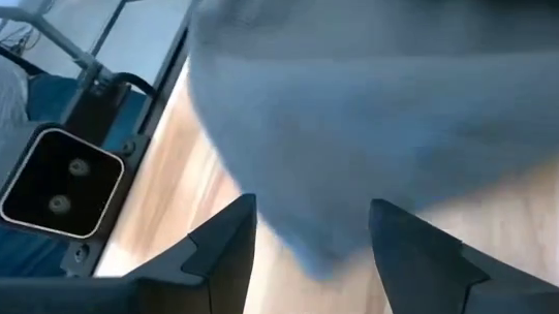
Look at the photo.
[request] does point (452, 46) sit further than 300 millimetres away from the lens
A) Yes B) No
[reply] B)
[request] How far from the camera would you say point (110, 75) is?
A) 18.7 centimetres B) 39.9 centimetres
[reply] A)
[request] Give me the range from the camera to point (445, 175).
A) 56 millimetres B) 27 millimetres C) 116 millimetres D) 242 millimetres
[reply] C)
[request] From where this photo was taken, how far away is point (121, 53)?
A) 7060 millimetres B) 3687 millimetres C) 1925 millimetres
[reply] C)
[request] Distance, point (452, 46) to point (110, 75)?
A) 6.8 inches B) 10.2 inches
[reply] A)
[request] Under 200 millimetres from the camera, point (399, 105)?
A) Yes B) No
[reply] A)
